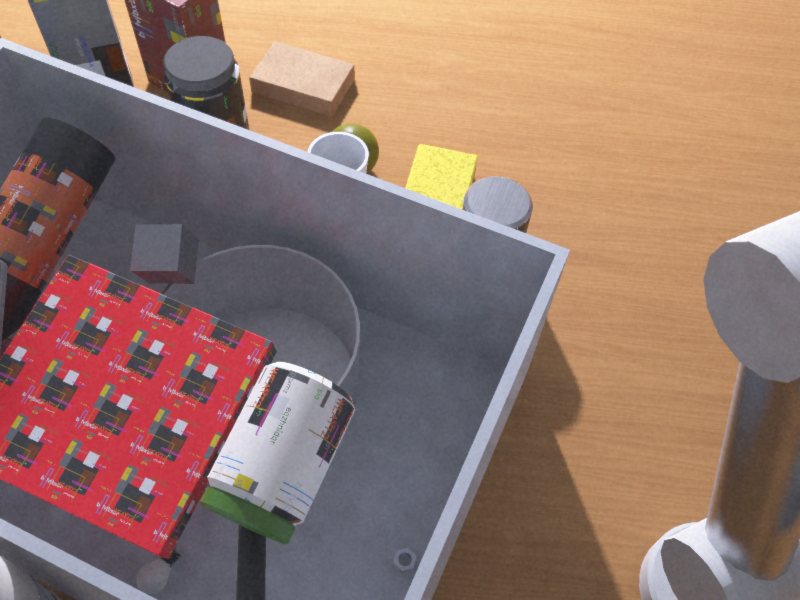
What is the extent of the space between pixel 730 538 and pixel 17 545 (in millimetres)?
512

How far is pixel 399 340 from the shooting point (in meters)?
0.894

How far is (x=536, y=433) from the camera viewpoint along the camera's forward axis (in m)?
0.843

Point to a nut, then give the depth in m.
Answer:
(409,555), 0.762 m

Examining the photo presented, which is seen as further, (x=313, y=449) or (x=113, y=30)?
(x=113, y=30)

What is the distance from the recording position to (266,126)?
1065 mm

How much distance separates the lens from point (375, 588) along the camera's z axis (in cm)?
75.1

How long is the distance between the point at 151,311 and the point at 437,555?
0.336 m

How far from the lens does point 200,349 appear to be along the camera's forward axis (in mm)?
704

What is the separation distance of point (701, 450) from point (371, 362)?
354 millimetres

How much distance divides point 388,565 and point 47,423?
32.9 cm

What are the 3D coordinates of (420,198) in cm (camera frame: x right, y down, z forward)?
(1.8, -9.0, 72.3)

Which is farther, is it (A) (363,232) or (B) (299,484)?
(A) (363,232)

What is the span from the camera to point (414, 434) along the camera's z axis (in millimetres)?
835

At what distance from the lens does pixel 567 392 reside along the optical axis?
2.853ft

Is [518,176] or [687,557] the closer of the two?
[687,557]

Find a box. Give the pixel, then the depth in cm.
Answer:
(302, 78), 107.7 cm

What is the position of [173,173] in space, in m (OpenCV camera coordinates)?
(-0.239, -0.133, 0.860)

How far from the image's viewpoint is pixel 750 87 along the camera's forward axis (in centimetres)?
113.4
